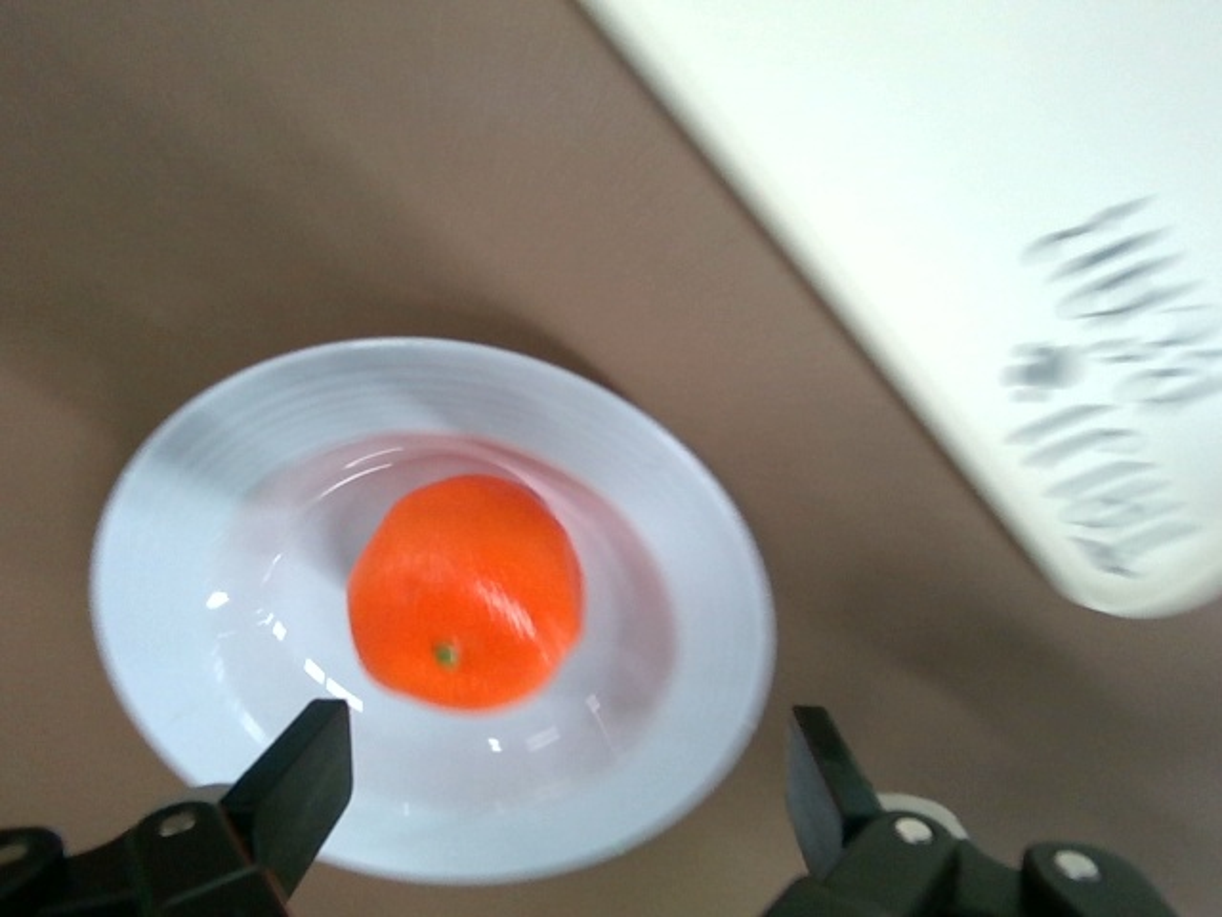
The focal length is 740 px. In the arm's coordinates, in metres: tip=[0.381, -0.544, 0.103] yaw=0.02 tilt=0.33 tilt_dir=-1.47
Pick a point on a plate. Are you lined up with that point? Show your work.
Plate: pixel (239, 516)
Spot straight below the gripper: (577, 554)
Error right in the picture ~ -0.108 m
Error up in the picture ~ 0.015 m
Picture right, in the arm's axes = (cos(yaw), sin(yaw)) = (cos(0.02), sin(0.02)) = (1.000, 0.020)
Picture up, in the arm's axes = (-sin(yaw), cos(yaw)) = (-0.020, 1.000)
Move = error right * picture right + error up * picture up = -0.108 * (1.000, 0.020) + 0.015 * (-0.020, 1.000) = (-0.108, 0.013) m
Target = tip + move = (0.381, -0.544) + (-0.108, 0.013) = (0.273, -0.531) m
Distance to move = sqrt((-0.108)**2 + 0.013**2) = 0.109 m
Lined up (within 0.02 m)? 0.109 >= 0.02, so no
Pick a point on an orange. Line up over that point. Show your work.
Orange: pixel (464, 583)
Spot straight below the gripper: (577, 554)
Error right in the picture ~ -0.032 m
Error up in the picture ~ 0.008 m (measured parallel to the ground, though from here the point appears below the landing spot)
Picture right, in the arm's axes = (cos(yaw), sin(yaw)) = (cos(0.02), sin(0.02)) = (1.000, 0.020)
Picture up, in the arm's axes = (-sin(yaw), cos(yaw)) = (-0.020, 1.000)
Move = error right * picture right + error up * picture up = -0.032 * (1.000, 0.020) + 0.008 * (-0.020, 1.000) = (-0.032, 0.007) m
Target = tip + move = (0.381, -0.544) + (-0.032, 0.007) = (0.349, -0.537) m
Distance to move = sqrt((-0.032)**2 + 0.007**2) = 0.033 m
Lined up before moving (within 0.02 m)? 0.033 >= 0.02, so no
